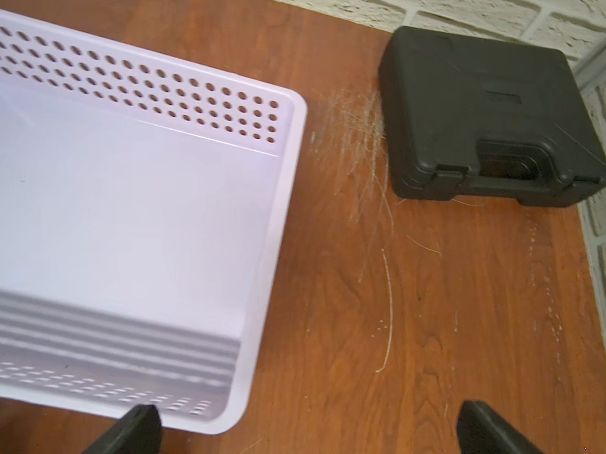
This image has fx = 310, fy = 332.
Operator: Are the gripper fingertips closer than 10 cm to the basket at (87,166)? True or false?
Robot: false
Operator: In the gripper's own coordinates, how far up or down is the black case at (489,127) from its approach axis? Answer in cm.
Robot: up 4.4 cm
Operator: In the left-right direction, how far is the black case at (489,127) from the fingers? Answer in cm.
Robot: right 18.4 cm
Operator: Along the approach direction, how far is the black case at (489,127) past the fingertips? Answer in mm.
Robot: around 285 mm
